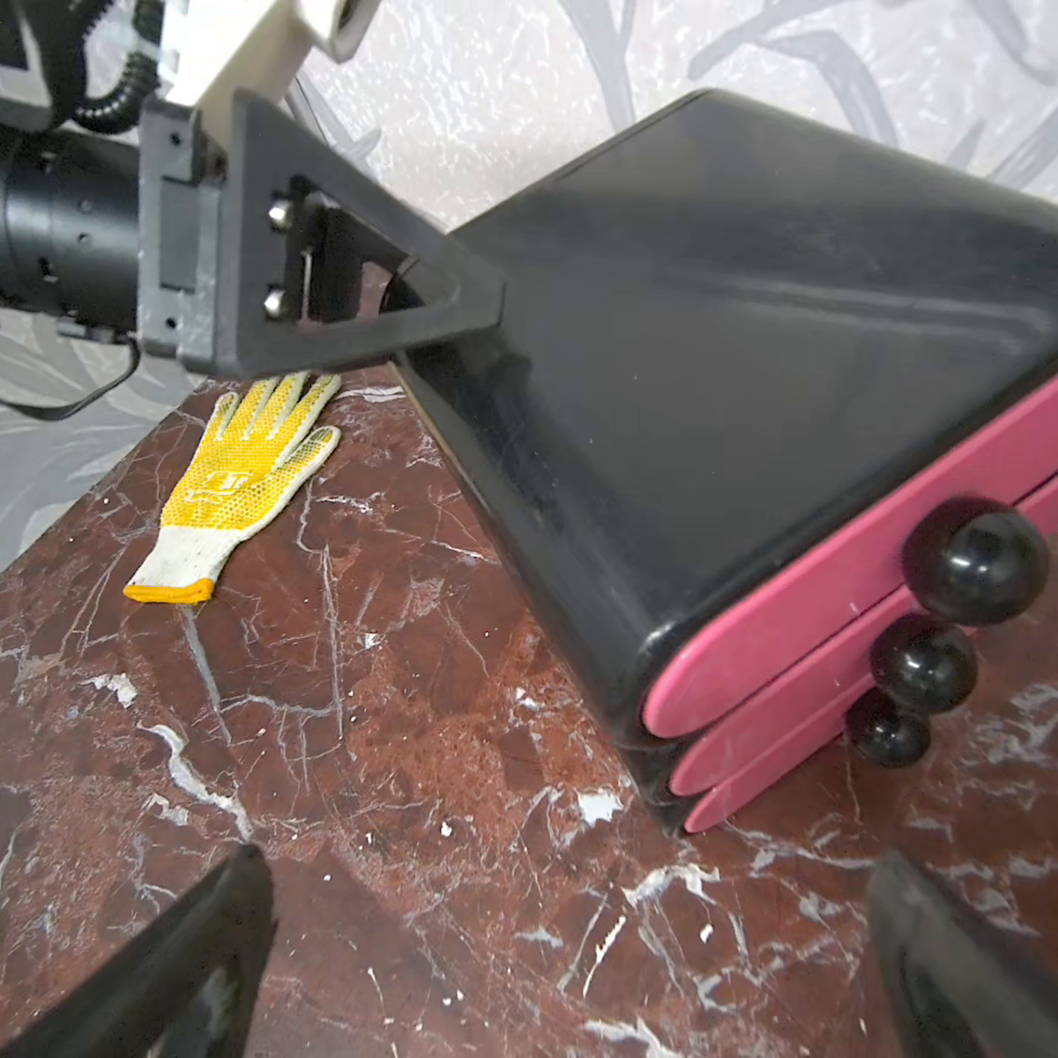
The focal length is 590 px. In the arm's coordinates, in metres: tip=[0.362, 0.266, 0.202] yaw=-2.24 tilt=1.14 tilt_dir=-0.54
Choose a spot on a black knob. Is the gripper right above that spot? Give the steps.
Black knob: at (973, 560)
Spot straight below the gripper: (687, 967)
Error right in the image ≈ 0.090 m
Error up in the image ≈ 0.065 m
Image right, in the arm's axes = (cos(yaw), sin(yaw)) = (cos(-2.24), sin(-2.24)) = (-0.620, -0.784)
Image up, in the arm's axes = (-sin(yaw), cos(yaw)) = (0.784, -0.620)
Move = error right * image right + error up * image up = 0.090 * (-0.620, -0.784) + 0.065 * (0.784, -0.620) = (-0.005, -0.111) m
Target = tip + move = (0.362, 0.266) + (-0.005, -0.111) = (0.357, 0.155) m
Distance to move = sqrt((-0.005)^2 + (-0.111)^2) = 0.111 m
Lined up (within 0.02 m)? 0.111 >= 0.02, so no
